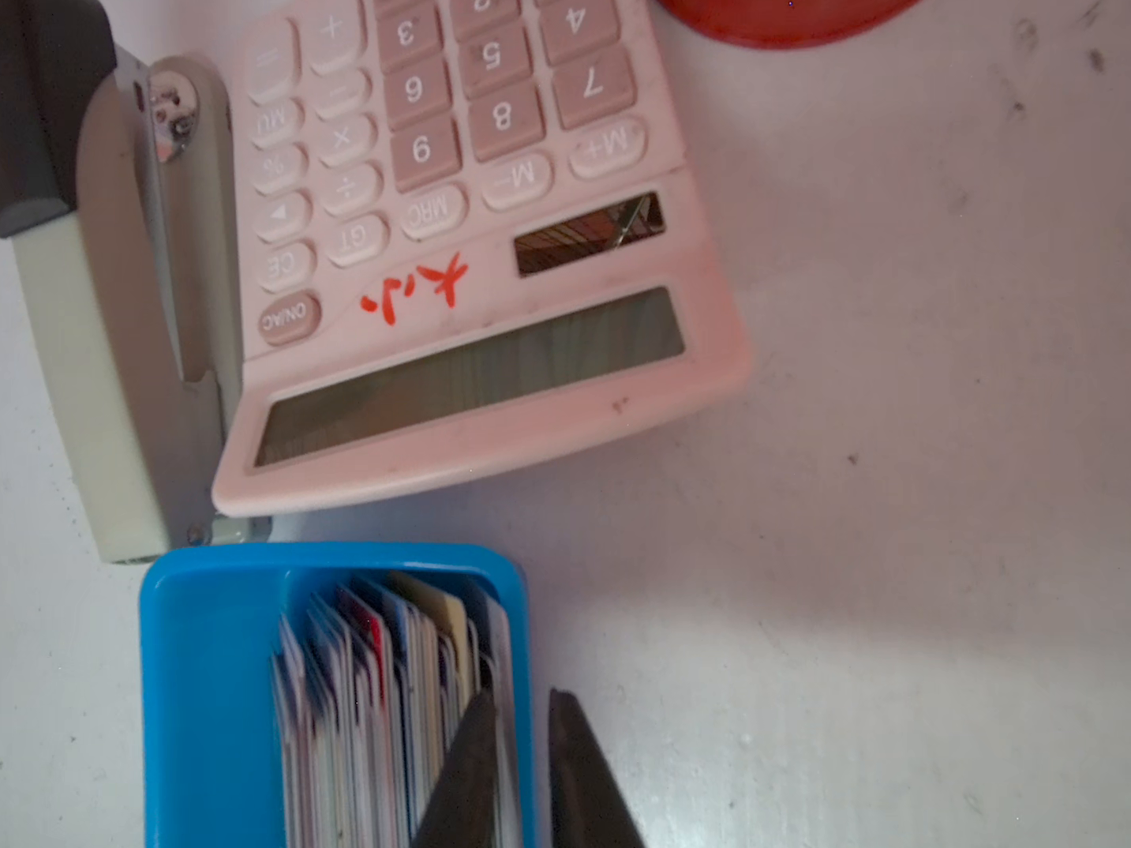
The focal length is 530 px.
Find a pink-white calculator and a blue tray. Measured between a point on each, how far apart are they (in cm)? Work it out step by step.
Pink-white calculator: at (489, 306), depth ≈ 11.9 cm
Blue tray: at (215, 595), depth ≈ 13.1 cm
Difference across the image ≈ 9.4 cm
Depth difference = 13.1 − 11.9 = 1.2 cm
Total distance = √(difference across the image² + depth difference²) = √(9.4² + 1.2²) = 9.5 cm
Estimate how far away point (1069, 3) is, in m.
0.12
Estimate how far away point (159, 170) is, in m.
0.17
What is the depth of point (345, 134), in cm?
13.9
